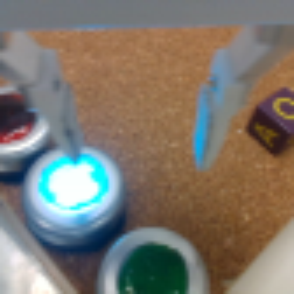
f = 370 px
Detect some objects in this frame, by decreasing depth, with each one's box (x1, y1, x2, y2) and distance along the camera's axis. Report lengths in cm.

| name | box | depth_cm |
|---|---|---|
| purple letter cube | [248, 88, 294, 154] | 28.9 |
| glowing blue button | [38, 154, 108, 210] | 24.0 |
| green button | [119, 245, 189, 294] | 21.9 |

